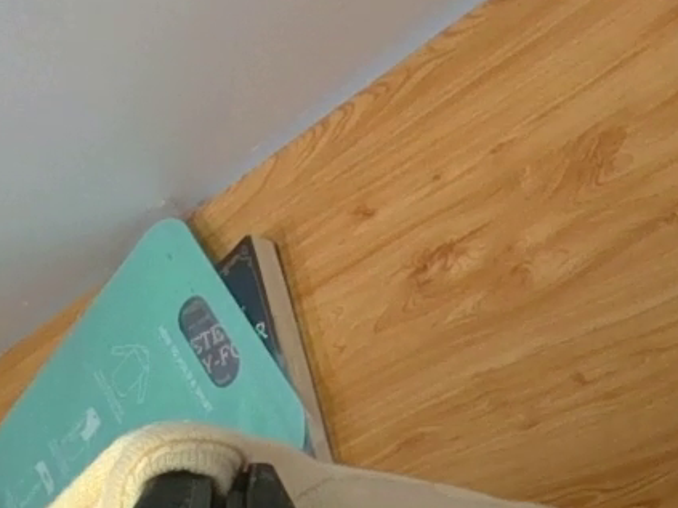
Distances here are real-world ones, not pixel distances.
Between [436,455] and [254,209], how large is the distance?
0.820 ft

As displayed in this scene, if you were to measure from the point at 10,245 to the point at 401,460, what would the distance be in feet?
1.192

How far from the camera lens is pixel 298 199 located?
2.494 feet

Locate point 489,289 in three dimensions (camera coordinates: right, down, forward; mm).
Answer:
(90, 23, 647)

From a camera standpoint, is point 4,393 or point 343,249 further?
point 4,393

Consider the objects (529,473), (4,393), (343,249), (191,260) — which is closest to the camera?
(529,473)

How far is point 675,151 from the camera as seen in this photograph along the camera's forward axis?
0.602 m

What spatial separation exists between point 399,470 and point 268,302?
152 millimetres

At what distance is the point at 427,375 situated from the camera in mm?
656

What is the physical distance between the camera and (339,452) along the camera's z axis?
0.678m

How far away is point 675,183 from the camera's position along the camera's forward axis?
59.7cm

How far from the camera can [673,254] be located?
1.919 feet

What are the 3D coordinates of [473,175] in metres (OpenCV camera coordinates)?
(0.083, -0.048, 0.676)

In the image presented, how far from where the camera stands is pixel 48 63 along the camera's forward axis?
25.63 inches

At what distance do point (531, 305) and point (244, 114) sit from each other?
10.09 inches

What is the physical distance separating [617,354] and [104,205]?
0.404 meters

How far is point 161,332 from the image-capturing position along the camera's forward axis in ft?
2.553

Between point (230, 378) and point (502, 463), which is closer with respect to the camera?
point (502, 463)

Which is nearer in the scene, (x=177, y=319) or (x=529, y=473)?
(x=529, y=473)

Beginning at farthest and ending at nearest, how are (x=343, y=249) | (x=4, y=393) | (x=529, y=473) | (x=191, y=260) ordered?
(x=4, y=393) > (x=191, y=260) > (x=343, y=249) > (x=529, y=473)

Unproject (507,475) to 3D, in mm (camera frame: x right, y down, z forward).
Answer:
(97, 129, 605)

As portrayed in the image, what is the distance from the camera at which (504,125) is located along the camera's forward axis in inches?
26.49

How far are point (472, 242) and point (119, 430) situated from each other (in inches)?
12.30
